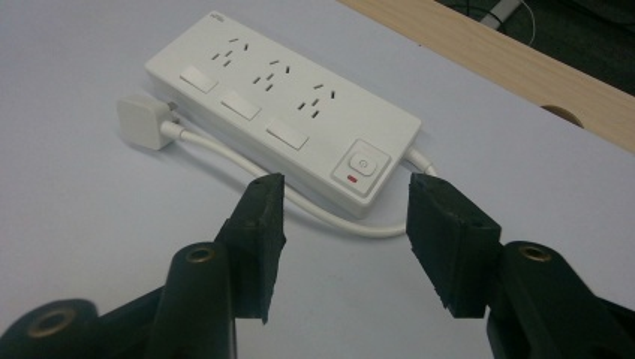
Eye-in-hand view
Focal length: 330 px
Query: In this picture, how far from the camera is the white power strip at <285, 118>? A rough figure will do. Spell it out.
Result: Nine inches.
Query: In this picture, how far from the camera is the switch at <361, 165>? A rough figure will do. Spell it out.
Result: Nine inches.
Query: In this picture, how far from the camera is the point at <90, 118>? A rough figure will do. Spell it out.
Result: Eleven inches.
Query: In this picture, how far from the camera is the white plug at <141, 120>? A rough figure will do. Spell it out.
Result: Nine inches.
